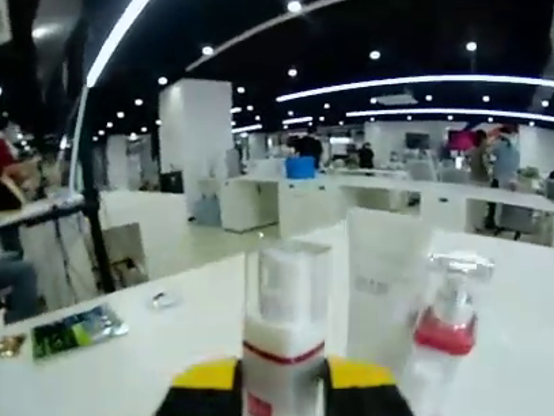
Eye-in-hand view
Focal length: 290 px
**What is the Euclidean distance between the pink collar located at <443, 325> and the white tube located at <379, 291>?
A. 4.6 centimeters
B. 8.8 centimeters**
A

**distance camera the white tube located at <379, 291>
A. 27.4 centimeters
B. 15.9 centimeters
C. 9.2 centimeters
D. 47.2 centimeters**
B

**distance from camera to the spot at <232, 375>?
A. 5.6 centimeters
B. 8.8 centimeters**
B

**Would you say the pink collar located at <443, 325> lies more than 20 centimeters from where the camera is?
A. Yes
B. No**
B

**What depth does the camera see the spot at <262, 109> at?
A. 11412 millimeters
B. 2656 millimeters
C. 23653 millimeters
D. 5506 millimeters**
D

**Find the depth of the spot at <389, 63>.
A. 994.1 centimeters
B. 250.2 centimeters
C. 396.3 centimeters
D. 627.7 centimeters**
C

